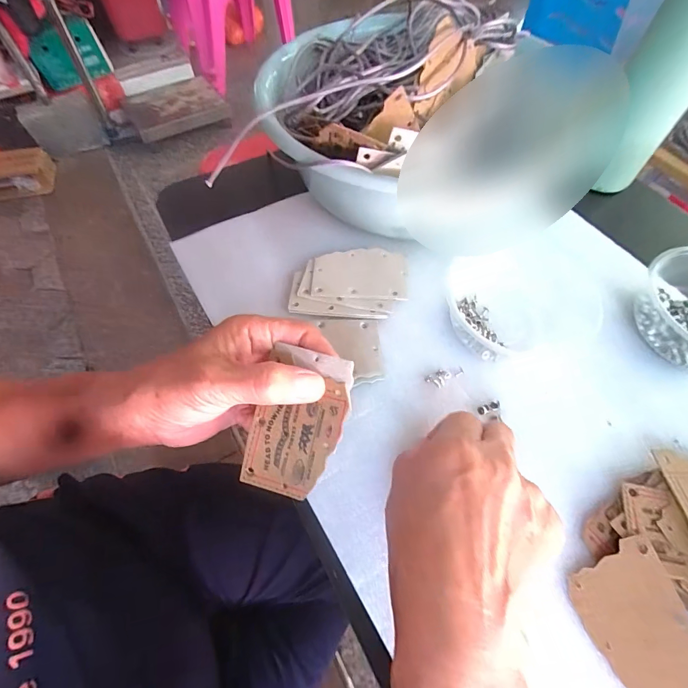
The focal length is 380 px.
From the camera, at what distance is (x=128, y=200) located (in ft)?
5.069

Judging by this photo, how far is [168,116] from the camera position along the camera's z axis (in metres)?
1.678

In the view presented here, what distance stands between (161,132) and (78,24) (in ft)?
1.533

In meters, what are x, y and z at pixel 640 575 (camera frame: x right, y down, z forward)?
(0.173, 0.135, 0.221)

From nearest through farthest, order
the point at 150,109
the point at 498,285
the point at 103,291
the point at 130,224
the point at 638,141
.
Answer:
the point at 498,285 → the point at 638,141 → the point at 103,291 → the point at 130,224 → the point at 150,109

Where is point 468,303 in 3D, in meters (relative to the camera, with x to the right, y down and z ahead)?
(0.108, -0.035, 0.327)

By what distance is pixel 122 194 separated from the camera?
155.4cm

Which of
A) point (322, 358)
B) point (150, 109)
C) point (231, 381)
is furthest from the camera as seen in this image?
point (150, 109)

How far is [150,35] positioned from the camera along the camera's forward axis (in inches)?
72.14

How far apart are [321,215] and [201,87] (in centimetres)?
185.1

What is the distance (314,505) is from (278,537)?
0.167m

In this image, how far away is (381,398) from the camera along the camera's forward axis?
28.9 centimetres

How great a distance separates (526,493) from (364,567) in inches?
4.37

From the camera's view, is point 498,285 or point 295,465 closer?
point 295,465

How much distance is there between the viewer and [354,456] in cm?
26.6

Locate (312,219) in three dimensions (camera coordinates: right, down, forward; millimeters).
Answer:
(-31, -124, 378)

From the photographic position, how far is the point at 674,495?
0.240 meters

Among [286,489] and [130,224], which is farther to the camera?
[130,224]

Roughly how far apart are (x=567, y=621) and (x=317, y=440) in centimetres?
17.8

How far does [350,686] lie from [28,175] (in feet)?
6.693

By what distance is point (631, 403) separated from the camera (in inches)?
11.35

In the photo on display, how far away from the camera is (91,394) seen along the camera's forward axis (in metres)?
0.227

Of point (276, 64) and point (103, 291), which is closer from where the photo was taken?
point (276, 64)
